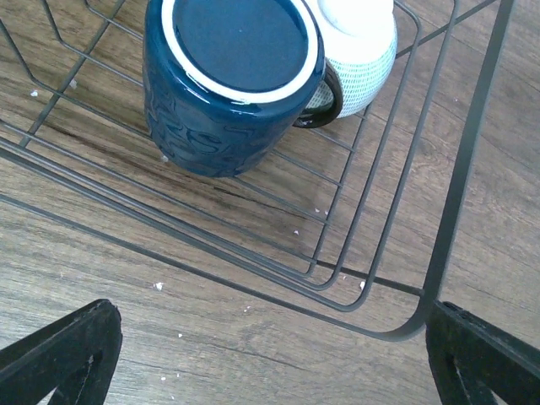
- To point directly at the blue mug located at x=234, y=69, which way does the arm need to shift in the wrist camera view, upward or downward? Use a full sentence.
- In this camera frame, the fingers aim at the blue mug located at x=234, y=69 once they move up.
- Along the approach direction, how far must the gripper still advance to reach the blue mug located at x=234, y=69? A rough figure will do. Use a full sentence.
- The fingertips would draw even with the blue mug located at x=234, y=69 after a forward move of 3 in.
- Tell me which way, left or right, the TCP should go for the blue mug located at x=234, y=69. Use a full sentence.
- To grasp the blue mug located at x=234, y=69, the jaws have to slide left.
